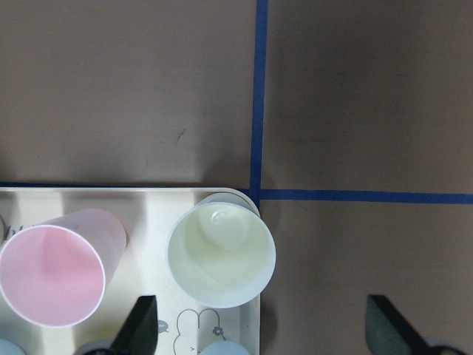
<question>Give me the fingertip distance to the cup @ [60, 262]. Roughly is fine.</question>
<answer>Roughly 22 cm</answer>
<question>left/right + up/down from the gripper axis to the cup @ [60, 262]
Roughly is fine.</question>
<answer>Left: 17 cm, then down: 3 cm</answer>
